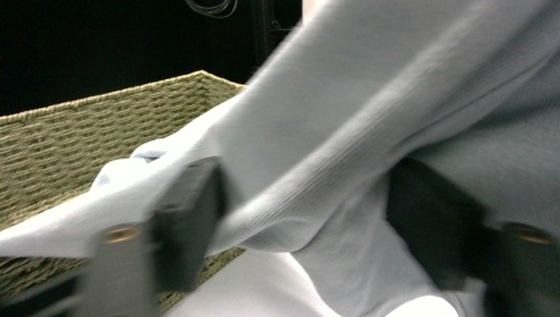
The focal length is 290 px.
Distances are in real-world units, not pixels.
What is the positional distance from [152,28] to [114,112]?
0.894 metres

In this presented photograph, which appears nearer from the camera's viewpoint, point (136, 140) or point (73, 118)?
point (73, 118)

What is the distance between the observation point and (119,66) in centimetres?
106.0

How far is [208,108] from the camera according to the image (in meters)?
0.488

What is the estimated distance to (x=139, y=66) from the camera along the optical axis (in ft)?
3.660

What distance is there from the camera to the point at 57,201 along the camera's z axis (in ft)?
1.182

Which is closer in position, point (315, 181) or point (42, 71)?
point (315, 181)

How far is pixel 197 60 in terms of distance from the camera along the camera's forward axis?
1.303 meters

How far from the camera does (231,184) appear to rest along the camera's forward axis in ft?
0.320

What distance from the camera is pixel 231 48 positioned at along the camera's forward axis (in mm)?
1410

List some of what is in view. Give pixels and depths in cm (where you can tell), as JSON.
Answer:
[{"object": "cloth", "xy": [370, 111]}, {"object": "basket", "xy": [71, 147], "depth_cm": 36.2}]

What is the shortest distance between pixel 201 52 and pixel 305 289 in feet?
4.194

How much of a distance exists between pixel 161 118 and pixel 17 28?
766mm

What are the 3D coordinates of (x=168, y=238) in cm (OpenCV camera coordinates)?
(-2.7, 2.0, 7.0)

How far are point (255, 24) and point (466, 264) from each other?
1.467 metres

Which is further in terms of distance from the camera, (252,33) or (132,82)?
(252,33)

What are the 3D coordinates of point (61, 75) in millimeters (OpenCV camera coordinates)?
(-715, -270, 934)

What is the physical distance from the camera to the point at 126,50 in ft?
3.489
